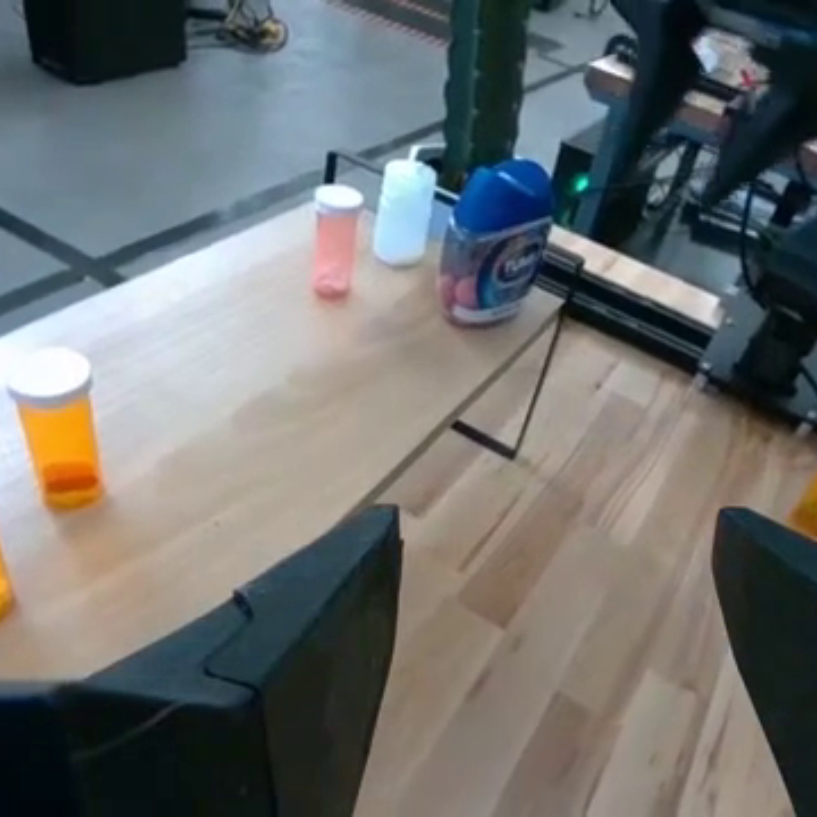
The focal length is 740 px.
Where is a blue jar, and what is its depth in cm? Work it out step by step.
Position in the image: (500, 239)
Edge pixels: (471, 326), (517, 160)
Span in pixels = sqrt((517 - 471)^2 + (326 - 160)^2) = 172 px
Real span: about 9.8 cm
Depth = focal length * real span / span in pixels = 740 * 9.8 / 172 = 42.2 cm
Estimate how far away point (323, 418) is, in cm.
36.2
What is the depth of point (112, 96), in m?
2.96
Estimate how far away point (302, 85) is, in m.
3.51
